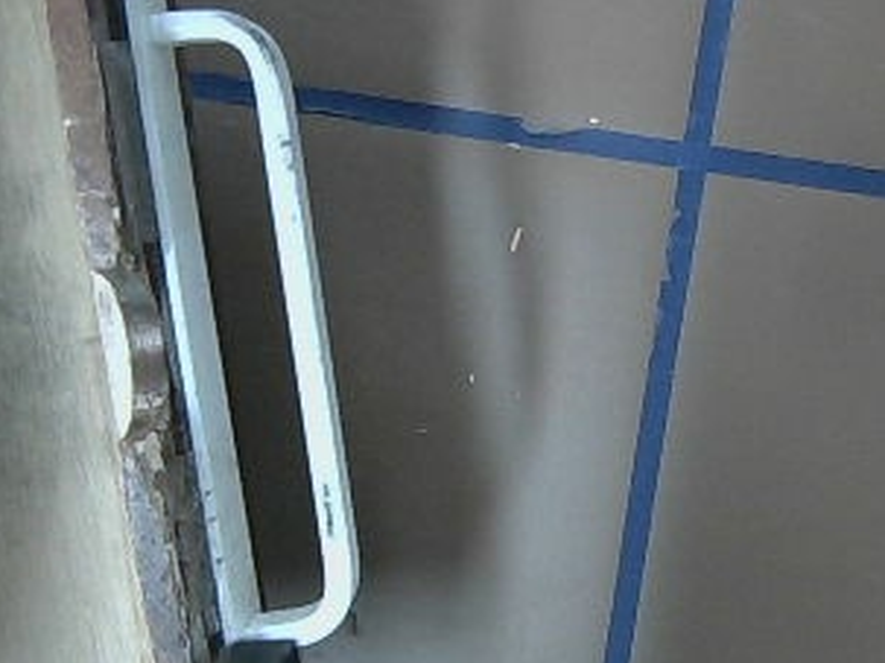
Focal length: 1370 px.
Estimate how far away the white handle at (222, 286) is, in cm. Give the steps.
Physical span: about 3.6 cm
Opposite edges: (170, 294), (317, 273)
Apparent span = sqrt((317 - 170)^2 + (294 - 273)^2) = 148 px
Depth = focal length * physical span / apparent span = 1370 * 3.6 / 148 = 33.3 cm
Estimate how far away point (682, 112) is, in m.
0.487
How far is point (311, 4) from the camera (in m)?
0.484
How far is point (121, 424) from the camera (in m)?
0.338
